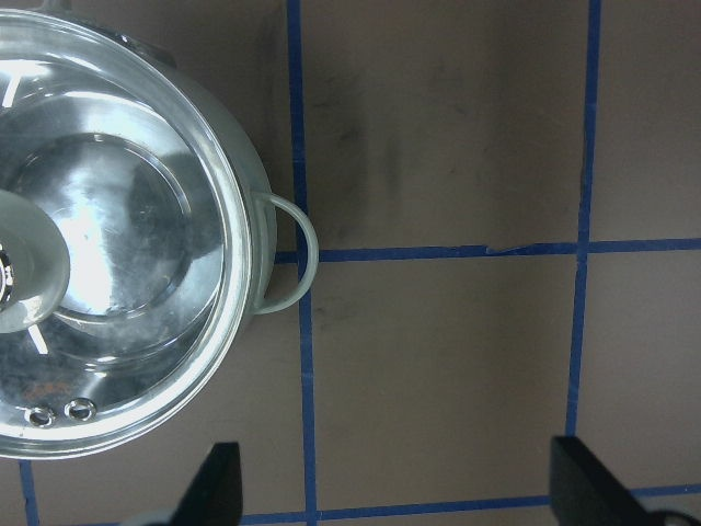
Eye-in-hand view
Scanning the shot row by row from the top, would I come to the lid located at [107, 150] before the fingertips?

yes

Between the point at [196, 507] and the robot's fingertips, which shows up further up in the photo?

the robot's fingertips

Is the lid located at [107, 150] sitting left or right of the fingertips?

left

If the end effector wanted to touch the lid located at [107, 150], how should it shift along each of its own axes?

left 7.1 inches, up 4.6 inches, forward 7.8 inches

